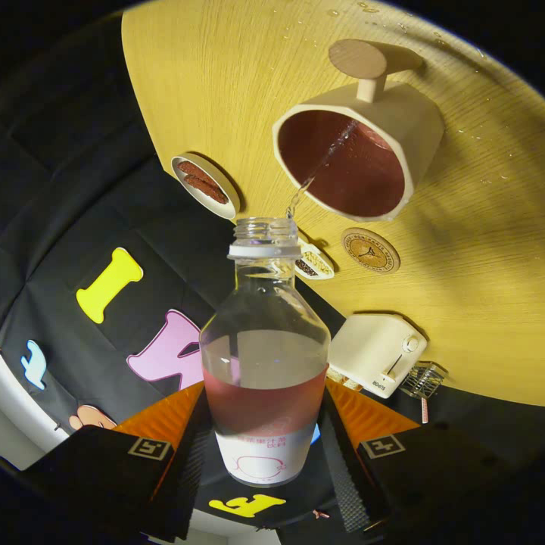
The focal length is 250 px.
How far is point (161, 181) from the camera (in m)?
0.814
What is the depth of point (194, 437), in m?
0.083
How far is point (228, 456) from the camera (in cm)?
11.4
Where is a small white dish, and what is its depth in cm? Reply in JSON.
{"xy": [210, 171], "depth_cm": 42.9}
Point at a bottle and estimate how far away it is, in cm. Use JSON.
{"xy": [263, 341], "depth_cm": 9.7}
